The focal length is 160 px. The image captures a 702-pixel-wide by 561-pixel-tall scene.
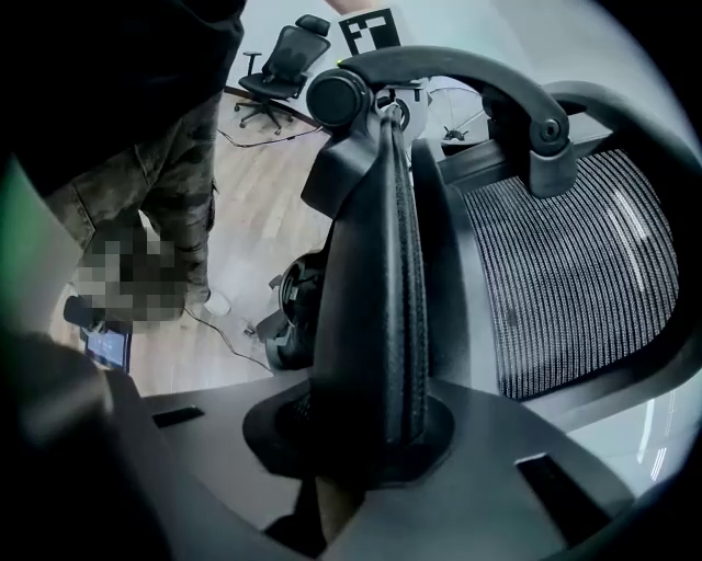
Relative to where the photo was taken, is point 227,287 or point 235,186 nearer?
point 227,287

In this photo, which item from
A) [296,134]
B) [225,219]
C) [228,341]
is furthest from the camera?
[296,134]

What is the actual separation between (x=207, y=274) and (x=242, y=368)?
0.558m

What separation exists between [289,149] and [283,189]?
22.65 inches

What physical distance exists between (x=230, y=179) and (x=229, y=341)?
1.119 m

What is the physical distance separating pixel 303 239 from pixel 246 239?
396 mm

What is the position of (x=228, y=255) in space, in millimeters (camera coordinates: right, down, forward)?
(-737, -150, 849)

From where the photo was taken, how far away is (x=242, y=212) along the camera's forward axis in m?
0.955

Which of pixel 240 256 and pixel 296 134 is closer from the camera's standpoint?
pixel 240 256

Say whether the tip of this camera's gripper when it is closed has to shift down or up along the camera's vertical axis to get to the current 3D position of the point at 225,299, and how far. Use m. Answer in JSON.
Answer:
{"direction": "down", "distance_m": 0.049}

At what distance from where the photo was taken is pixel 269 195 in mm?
1093

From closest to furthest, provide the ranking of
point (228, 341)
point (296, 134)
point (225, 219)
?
point (228, 341)
point (225, 219)
point (296, 134)

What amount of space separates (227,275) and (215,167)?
0.886m

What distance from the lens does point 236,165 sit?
38.63 inches

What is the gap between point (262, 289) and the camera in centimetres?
92.1

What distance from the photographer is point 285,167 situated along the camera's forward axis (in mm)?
1243

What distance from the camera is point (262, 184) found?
1081 millimetres

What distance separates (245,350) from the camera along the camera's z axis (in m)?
0.772

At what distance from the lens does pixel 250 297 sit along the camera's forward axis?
0.867m

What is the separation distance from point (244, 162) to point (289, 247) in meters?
0.847

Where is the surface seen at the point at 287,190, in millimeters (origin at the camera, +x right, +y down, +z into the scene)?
(-523, -742, 1200)

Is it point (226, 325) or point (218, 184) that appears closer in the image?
point (226, 325)

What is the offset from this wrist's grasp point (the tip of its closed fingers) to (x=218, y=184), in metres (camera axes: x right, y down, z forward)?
(-0.935, -0.735, 0.776)

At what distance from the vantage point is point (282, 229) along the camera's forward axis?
3.584 ft

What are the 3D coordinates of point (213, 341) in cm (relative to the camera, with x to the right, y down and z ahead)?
(-72.6, 31.8, 68.7)

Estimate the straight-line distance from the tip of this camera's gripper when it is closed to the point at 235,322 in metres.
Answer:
0.944
